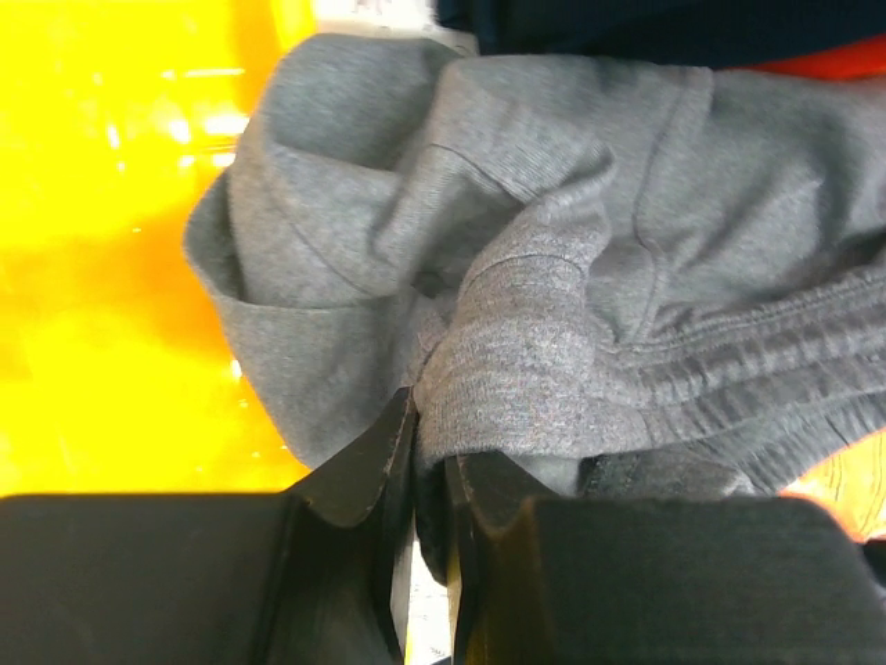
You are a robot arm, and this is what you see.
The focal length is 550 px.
If only the right half of the picture were kept, would the part of the yellow tray near <97, 208> be cropped out? Answer: yes
Pushing it toward the image centre, which direction does the yellow tray near <97, 208> go: left or right? Answer: right
